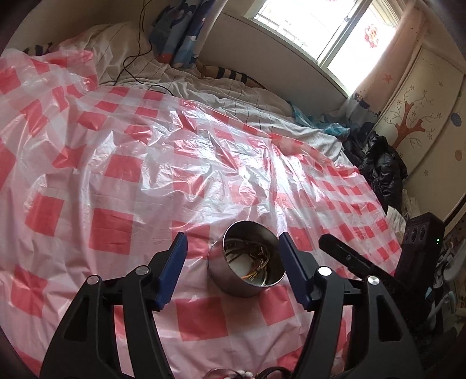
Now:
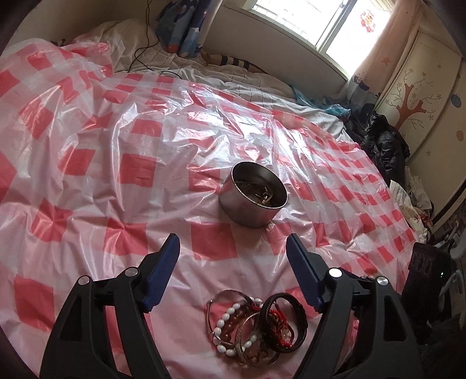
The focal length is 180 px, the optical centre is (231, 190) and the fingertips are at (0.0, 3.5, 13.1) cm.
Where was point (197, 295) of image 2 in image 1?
[187, 376]
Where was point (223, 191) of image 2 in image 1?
[213, 256]
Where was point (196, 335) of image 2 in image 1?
out of view
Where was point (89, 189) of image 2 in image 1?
[60, 254]
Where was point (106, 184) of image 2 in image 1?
[77, 250]
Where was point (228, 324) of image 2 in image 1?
out of view
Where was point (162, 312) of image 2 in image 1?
out of view
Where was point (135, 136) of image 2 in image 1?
[109, 182]
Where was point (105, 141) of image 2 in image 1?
[74, 189]
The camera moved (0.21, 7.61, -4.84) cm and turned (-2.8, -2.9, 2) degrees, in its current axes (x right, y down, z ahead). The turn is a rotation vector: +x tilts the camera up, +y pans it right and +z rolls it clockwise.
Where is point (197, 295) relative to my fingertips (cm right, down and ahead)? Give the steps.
Match in image 1: (187, 376)
Lens distortion: too large to triangulate
Depth by eye ~ 16.2 cm
Right of the camera ~ -3.5 cm
Down from the camera ~ 10.9 cm
Offset = (right, down, depth) - fingertips = (-3.5, 10.9, 16.2) - (0.0, 3.5, 13.1) = (-3.5, 7.4, 3.1) cm
Would the fingertips close on that exact spot? no
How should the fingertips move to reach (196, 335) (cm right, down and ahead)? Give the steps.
Match in image 1: out of view, so can't triangulate
Depth by eye ~ 12.8 cm
Right of the camera ~ -3.4 cm
Down from the camera ~ 13.9 cm
Offset = (right, down, depth) - fingertips = (-3.4, 13.9, 12.8) - (0.0, 3.5, 13.1) = (-3.4, 10.4, -0.3) cm
Would the fingertips close on that exact spot? no
